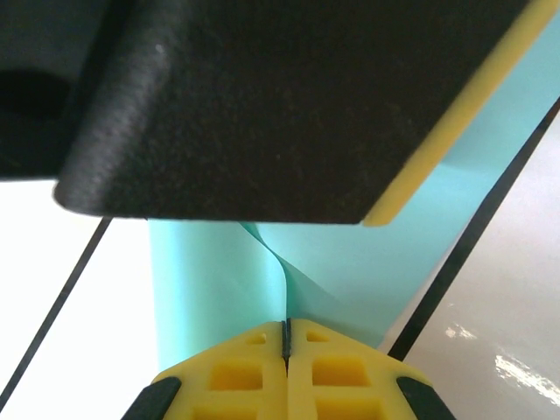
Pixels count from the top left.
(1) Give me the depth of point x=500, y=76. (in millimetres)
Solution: I'd say 41 millimetres.
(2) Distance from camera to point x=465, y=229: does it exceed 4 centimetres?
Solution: Yes
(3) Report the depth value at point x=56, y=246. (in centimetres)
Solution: Roughly 12 centimetres from the viewpoint.
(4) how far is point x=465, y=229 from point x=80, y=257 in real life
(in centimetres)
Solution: About 12 centimetres.
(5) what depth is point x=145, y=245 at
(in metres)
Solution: About 0.11 metres.
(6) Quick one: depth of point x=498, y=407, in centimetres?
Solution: About 8 centimetres from the camera.
